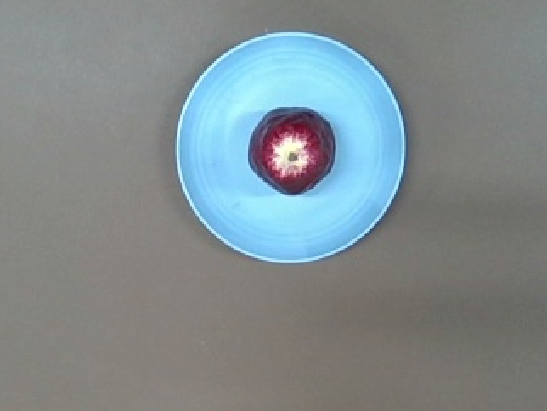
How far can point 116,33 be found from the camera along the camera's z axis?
0.593 m

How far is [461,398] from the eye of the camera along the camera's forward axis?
0.637 m

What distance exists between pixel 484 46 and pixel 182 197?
0.981ft

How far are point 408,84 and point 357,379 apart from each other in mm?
281

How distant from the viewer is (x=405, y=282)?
622mm

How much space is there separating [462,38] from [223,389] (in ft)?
1.290

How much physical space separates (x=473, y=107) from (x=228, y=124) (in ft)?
0.714

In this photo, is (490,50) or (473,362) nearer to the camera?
(490,50)

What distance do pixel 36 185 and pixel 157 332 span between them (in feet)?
0.592

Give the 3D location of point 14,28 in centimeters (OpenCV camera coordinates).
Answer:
(-23.4, -16.0, 59.3)

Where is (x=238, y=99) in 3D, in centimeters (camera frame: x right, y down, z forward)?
(-3.2, -9.4, 59.5)

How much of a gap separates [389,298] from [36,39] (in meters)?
0.402

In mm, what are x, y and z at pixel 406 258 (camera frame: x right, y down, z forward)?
(124, 51, 619)

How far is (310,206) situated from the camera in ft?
1.980

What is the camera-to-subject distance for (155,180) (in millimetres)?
611

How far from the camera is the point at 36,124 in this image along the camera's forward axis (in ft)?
1.984

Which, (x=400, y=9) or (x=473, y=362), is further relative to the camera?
(x=473, y=362)

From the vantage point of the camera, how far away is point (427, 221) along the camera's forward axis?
0.614 meters

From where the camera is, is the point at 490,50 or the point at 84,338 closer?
the point at 490,50

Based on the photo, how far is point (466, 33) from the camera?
0.591 metres

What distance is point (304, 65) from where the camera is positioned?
587 mm
